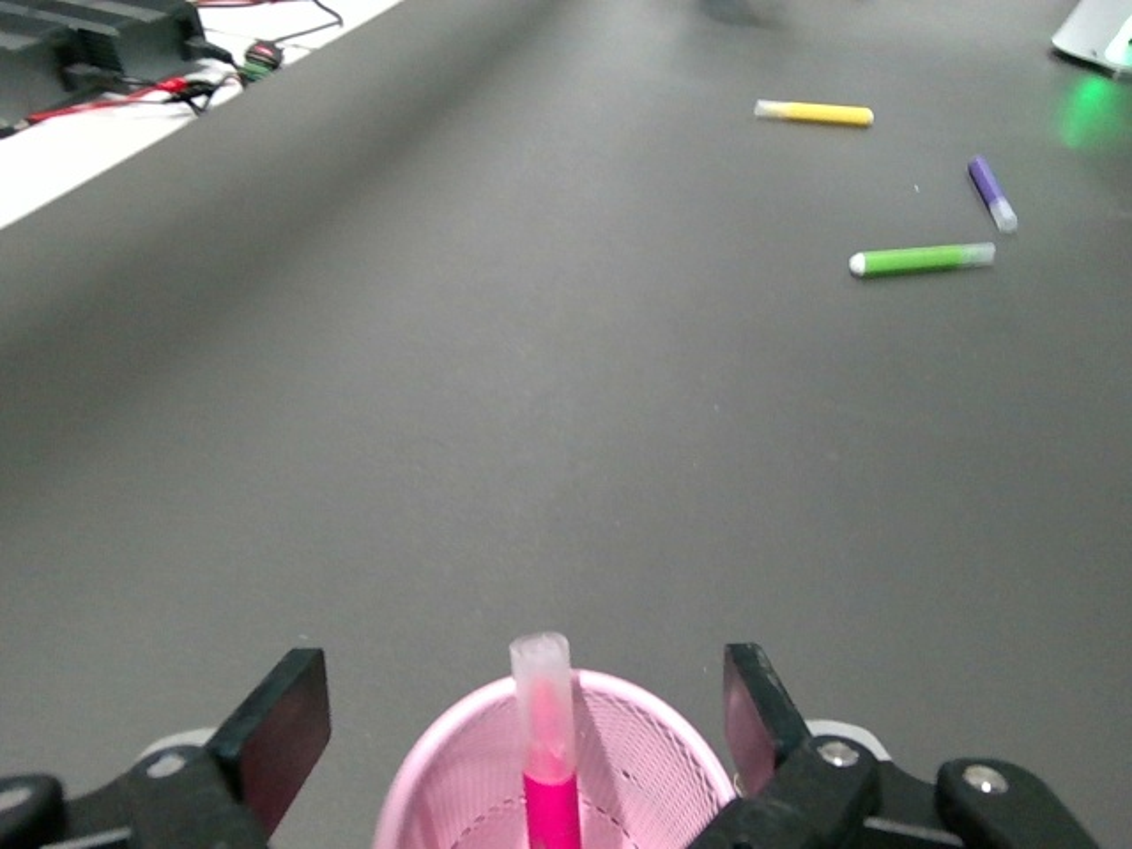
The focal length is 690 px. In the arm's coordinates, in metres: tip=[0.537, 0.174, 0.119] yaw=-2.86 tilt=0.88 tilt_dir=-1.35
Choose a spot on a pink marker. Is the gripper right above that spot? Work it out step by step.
Pink marker: at (540, 655)
Spot straight below the gripper: (526, 763)
Offset right in the picture ≈ 0.004 m
Offset up in the picture ≈ 0.023 m
Picture right, in the arm's axes = (cos(yaw), sin(yaw)) = (cos(-2.86), sin(-2.86)) = (-0.961, -0.278)
Picture up, in the arm's axes = (-sin(yaw), cos(yaw)) = (0.278, -0.961)
Move = offset right × picture right + offset up × picture up = 0.004 × (-0.961, -0.278) + 0.023 × (0.278, -0.961) = (0.003, -0.023) m
New position = tip + move = (0.537, 0.174) + (0.003, -0.023) = (0.540, 0.151) m
Length of the move = √(0.003² + (-0.023)²) = 0.023 m
Lined up (within 0.02 m)? 0.023 ≥ 0.02, so no
